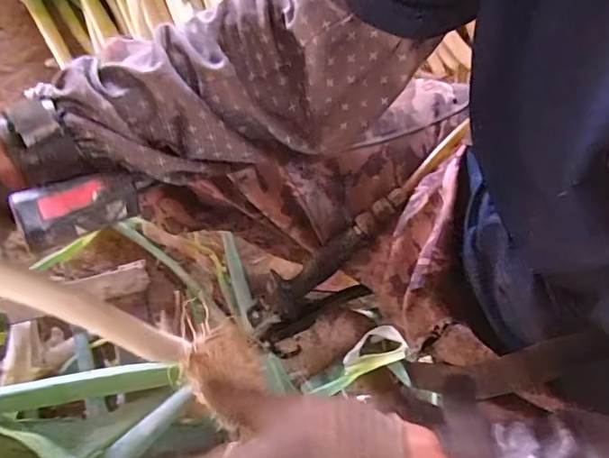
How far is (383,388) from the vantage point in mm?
781

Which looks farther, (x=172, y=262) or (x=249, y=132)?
(x=172, y=262)

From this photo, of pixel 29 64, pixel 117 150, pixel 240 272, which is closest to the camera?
pixel 117 150

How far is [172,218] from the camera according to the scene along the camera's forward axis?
0.492 meters

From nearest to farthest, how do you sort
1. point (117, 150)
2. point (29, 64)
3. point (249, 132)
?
point (117, 150)
point (249, 132)
point (29, 64)

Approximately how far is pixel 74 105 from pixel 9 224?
0.088 meters

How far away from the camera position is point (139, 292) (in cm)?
52.2

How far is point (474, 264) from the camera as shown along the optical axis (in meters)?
0.424

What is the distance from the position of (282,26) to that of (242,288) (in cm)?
48.2

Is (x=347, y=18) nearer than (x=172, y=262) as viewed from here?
Yes

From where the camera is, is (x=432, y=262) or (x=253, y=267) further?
(x=253, y=267)

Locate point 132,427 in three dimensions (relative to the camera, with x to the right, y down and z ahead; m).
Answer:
(-0.161, 0.187, 0.478)

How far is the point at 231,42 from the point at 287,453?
248 millimetres

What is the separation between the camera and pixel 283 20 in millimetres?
322

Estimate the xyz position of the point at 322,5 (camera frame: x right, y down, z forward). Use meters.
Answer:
(0.010, -0.131, 0.298)

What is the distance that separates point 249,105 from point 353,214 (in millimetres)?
199

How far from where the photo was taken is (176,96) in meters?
0.307

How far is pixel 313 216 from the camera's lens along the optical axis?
0.488 metres

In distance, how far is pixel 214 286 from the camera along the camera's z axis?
0.820 metres

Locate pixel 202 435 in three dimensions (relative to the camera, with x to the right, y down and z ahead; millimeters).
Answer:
(-102, 206, 507)

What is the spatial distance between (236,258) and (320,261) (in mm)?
290

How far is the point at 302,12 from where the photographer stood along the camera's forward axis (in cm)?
30.0

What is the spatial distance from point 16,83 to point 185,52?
74.1 cm
